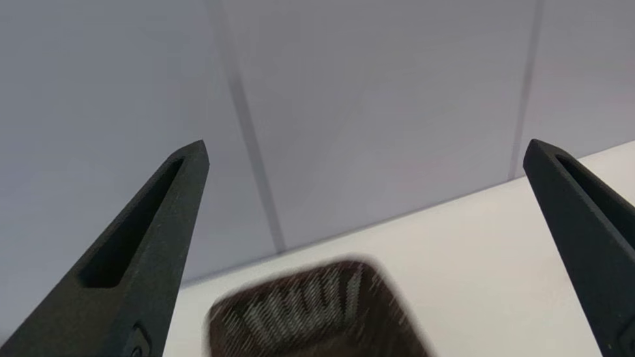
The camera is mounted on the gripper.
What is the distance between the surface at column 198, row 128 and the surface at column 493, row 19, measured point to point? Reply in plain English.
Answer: Roughly 39.5 cm.
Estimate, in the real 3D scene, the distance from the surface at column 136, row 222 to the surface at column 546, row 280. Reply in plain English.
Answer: They're about 58.4 cm apart.
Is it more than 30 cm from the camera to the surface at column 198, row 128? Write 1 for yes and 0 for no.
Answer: 1
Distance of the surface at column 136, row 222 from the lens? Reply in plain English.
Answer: Approximately 9.1 cm.
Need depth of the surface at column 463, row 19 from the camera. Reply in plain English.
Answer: Its depth is about 51.4 cm.
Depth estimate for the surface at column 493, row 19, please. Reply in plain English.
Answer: The camera is 52.6 cm from the surface at column 493, row 19.
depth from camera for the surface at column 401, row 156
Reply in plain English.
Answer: About 61.0 cm.
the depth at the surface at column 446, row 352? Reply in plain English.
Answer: It's roughly 49.2 cm from the lens.
